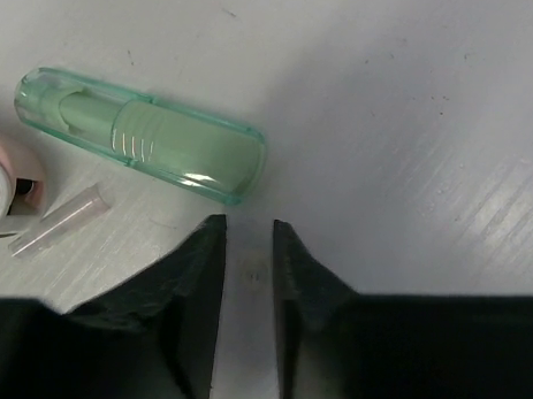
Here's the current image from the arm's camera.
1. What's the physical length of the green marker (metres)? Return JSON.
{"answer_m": 0.08}
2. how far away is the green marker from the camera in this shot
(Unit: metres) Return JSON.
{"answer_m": 0.15}
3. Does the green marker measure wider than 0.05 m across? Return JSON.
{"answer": false}
